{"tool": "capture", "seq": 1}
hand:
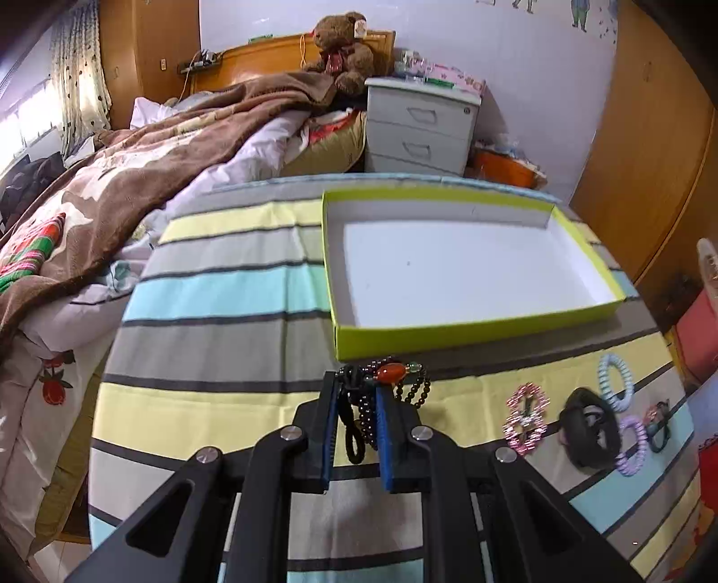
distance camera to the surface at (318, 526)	10.6 cm
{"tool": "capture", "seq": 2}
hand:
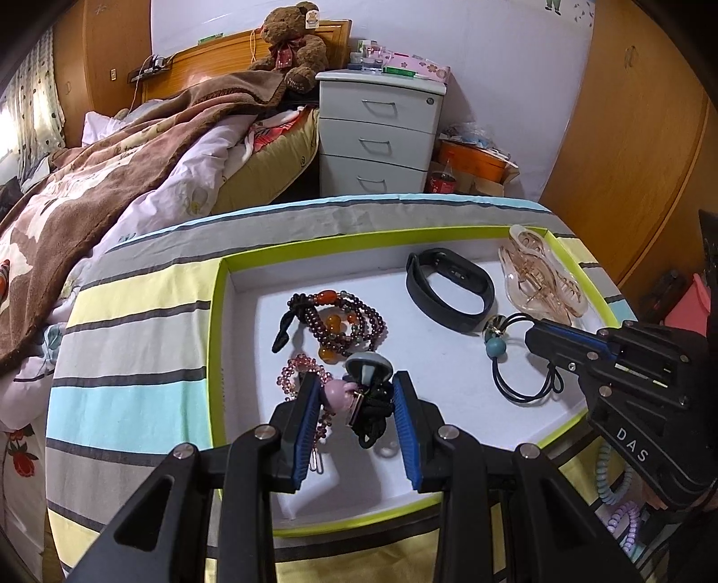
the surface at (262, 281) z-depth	17.4 cm
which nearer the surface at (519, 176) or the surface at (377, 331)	the surface at (377, 331)
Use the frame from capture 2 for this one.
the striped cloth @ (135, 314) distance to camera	16.2 cm
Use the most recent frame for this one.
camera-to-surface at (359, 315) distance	16.6 cm
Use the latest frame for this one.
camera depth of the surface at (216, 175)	46.3 cm
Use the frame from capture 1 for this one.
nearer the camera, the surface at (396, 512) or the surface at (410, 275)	the surface at (396, 512)
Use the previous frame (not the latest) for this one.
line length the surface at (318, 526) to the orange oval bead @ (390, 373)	9.0 cm
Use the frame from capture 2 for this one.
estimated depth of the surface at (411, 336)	16.6 cm
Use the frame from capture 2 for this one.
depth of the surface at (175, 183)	37.9 cm
